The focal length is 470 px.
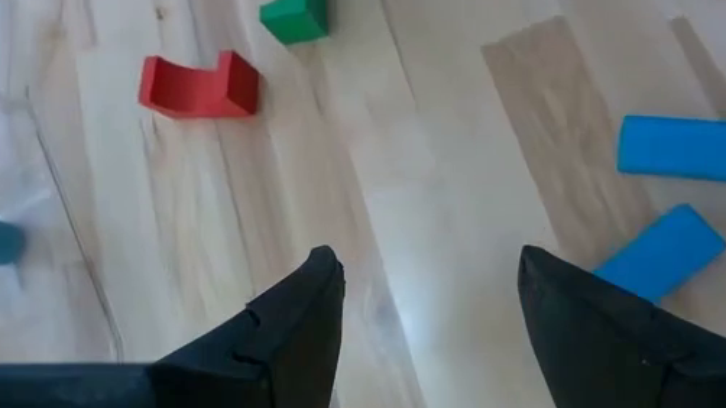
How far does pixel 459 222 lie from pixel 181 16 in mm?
234

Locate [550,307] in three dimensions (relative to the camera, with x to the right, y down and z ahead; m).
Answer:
(0.036, 0.020, 0.088)

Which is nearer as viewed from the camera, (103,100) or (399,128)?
(399,128)

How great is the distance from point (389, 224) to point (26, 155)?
271 millimetres

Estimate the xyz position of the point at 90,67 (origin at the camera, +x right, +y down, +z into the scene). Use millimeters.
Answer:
(-192, -97, 336)

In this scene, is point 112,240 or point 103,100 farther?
point 103,100

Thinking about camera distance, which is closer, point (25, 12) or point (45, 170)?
point (45, 170)

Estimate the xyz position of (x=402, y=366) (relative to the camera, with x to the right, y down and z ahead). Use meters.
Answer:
(0.020, 0.081, 0.236)

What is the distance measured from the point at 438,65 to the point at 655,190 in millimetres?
127

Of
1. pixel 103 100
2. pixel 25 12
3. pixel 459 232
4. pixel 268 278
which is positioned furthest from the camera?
pixel 25 12

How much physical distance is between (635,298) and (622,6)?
0.703ft

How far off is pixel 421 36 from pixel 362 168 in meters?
0.083

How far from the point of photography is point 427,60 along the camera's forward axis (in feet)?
0.851

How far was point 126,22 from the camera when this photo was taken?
334 mm

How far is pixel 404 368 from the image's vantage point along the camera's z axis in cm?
23.5

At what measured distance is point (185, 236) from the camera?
0.288m

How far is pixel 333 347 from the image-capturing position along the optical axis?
0.303ft

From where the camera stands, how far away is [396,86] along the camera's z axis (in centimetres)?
26.2

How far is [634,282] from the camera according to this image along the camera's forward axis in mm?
197

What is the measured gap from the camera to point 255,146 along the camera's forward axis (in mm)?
284

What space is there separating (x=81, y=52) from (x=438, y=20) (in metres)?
0.258

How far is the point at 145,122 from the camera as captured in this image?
1.026 ft

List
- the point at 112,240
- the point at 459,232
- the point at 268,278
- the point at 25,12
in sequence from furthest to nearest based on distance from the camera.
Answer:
the point at 25,12
the point at 112,240
the point at 268,278
the point at 459,232
